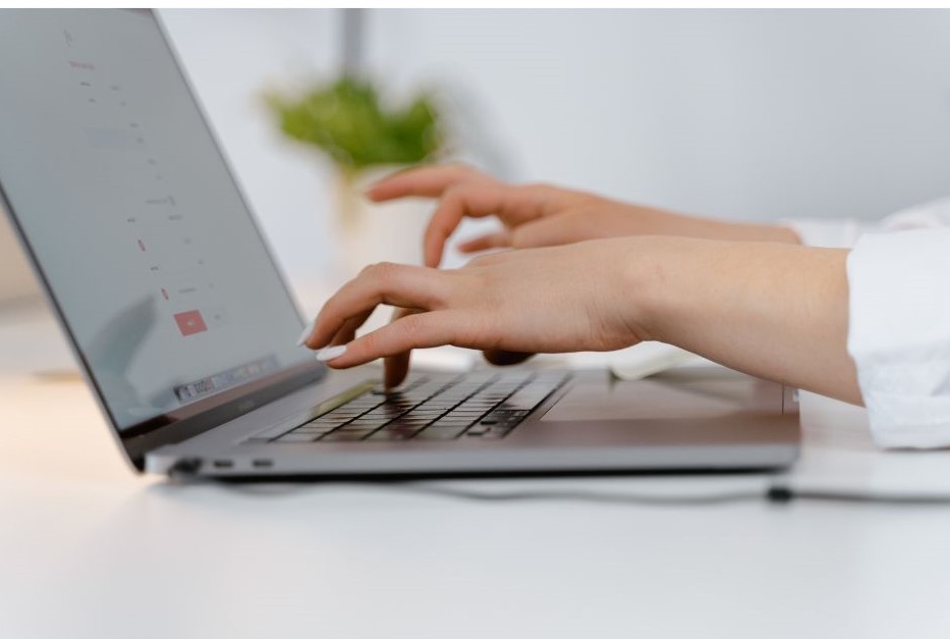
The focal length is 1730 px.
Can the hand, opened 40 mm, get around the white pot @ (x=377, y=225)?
no
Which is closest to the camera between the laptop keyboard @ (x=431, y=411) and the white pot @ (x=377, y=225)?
the laptop keyboard
